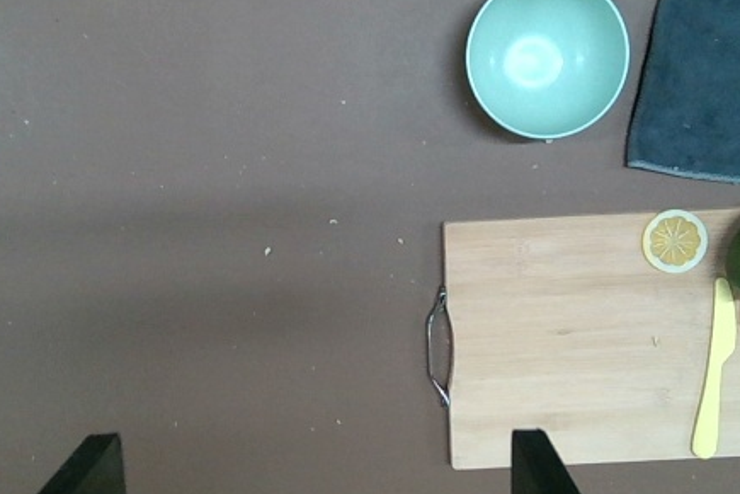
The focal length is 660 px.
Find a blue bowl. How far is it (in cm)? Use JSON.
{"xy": [546, 50], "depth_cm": 57.0}
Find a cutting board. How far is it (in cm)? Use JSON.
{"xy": [580, 343], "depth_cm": 60.3}
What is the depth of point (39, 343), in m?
0.62
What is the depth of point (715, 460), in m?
0.62
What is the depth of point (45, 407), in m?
0.62
